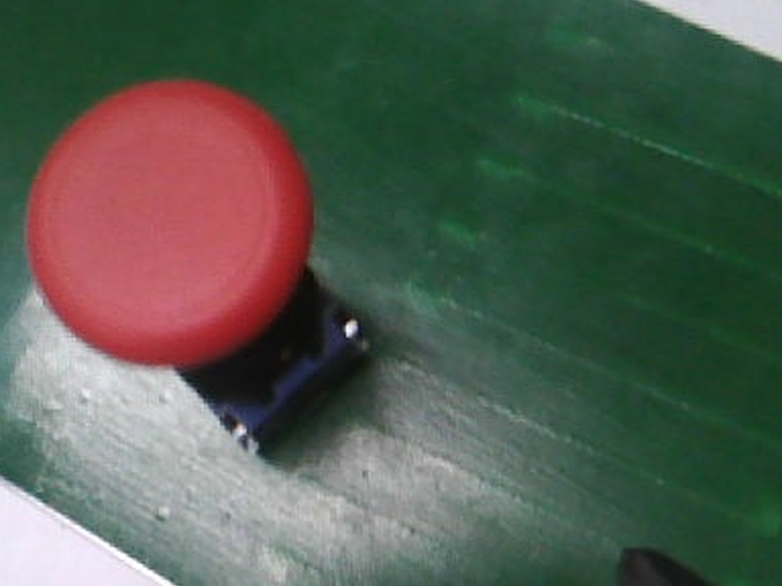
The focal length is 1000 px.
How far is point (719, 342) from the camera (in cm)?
18.9
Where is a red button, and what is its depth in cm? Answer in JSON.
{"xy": [170, 208], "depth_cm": 12.4}
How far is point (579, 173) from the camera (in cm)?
19.9
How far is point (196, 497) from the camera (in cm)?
19.7
